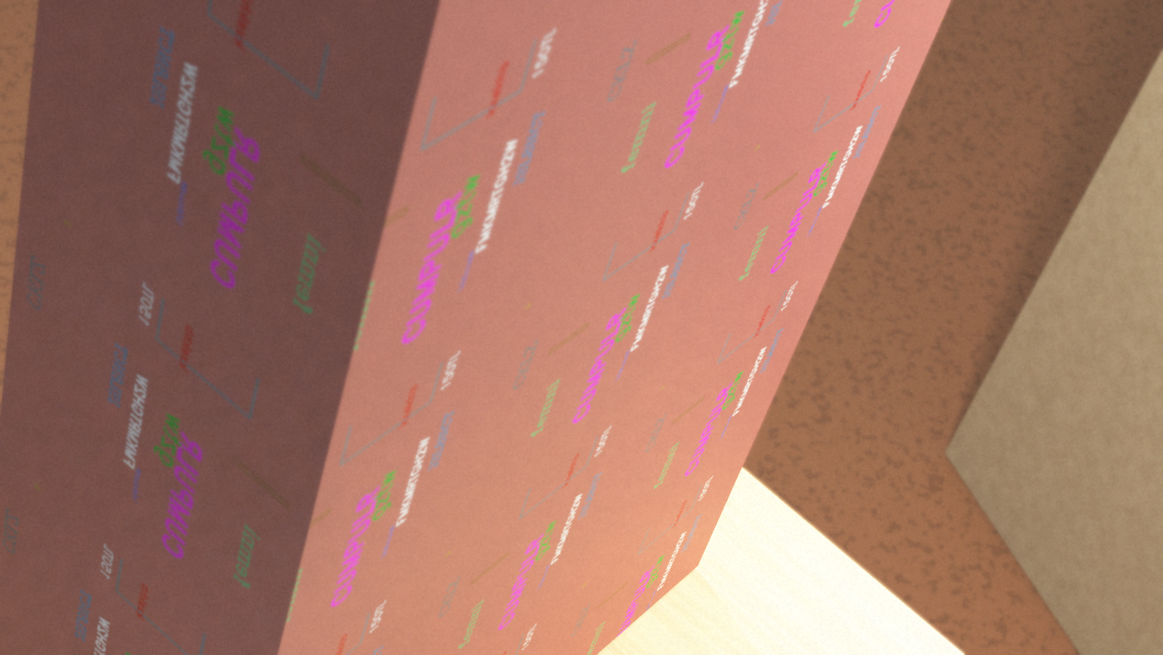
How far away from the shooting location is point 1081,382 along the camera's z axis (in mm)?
2382

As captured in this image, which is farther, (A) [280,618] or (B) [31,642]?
(B) [31,642]

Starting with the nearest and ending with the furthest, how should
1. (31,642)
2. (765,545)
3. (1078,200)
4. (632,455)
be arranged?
(31,642), (632,455), (765,545), (1078,200)

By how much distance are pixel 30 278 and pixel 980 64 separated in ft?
9.640

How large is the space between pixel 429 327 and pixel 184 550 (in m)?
0.060

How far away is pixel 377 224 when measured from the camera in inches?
10.61

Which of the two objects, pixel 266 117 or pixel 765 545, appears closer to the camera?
pixel 266 117

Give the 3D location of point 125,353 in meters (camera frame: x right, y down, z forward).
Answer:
(-0.064, 0.004, 0.318)

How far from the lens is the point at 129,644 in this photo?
0.356 metres

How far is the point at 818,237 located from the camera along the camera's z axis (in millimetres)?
419

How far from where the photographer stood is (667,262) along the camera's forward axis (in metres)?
0.359

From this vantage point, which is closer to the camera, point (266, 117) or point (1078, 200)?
point (266, 117)

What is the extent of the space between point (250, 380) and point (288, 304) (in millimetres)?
18

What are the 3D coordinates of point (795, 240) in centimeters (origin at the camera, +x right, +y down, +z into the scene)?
(3.8, -1.6, 40.8)

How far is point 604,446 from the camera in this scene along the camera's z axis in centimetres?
39.3

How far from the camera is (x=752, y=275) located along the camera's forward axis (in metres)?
0.400

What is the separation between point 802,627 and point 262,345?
23.3 centimetres

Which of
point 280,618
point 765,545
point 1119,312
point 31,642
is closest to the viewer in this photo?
point 280,618

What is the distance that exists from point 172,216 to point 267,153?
25mm

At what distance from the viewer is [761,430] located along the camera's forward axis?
8.447 feet

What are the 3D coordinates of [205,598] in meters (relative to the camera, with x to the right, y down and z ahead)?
(-0.055, 0.040, 0.335)

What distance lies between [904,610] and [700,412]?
10.7 cm

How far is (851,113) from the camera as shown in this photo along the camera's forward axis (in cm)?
38.8
